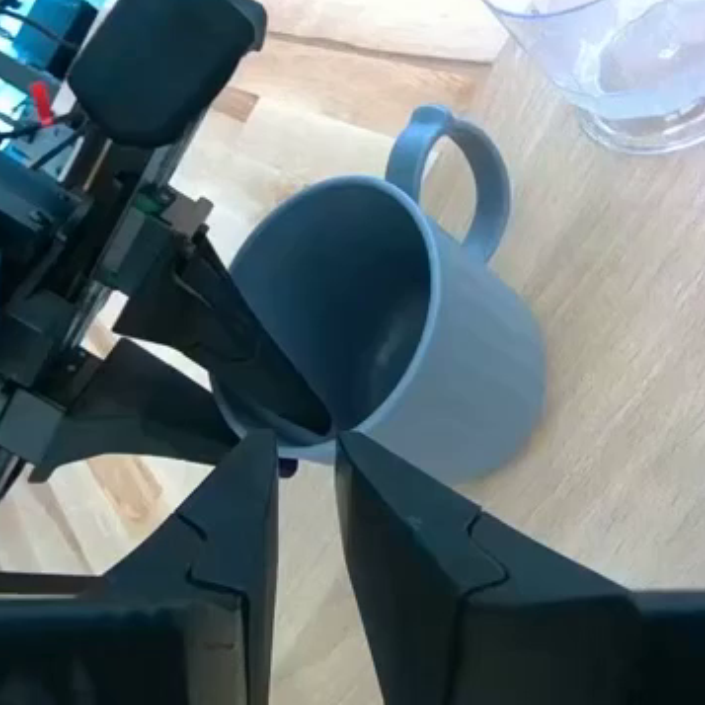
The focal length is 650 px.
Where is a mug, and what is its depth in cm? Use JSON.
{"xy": [405, 330], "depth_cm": 24.5}
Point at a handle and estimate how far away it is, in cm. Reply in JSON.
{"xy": [431, 123], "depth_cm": 19.5}
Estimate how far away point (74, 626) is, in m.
0.035
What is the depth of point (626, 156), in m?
0.231
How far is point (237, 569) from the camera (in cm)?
6.3
